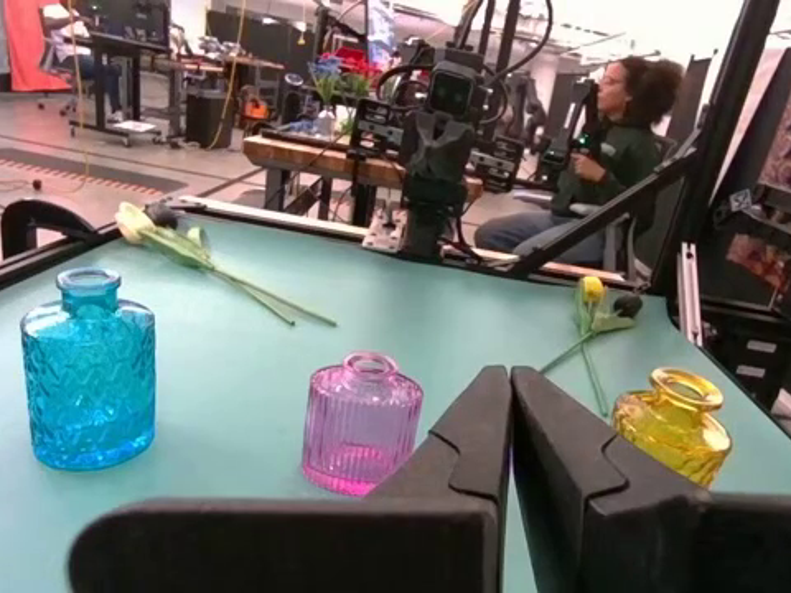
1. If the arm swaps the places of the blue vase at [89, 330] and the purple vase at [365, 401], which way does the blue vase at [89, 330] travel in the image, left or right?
Right
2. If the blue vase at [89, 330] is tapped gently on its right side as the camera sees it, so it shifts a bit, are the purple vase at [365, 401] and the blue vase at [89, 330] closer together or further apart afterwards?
Further apart
